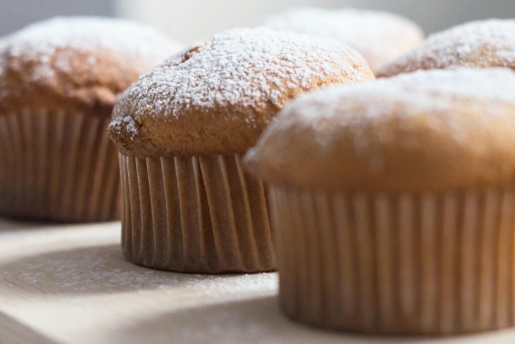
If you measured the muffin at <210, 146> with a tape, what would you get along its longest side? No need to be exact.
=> 7 cm
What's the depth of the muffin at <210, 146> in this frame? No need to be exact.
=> 34 cm
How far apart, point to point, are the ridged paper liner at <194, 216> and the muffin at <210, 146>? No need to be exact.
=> 2 cm
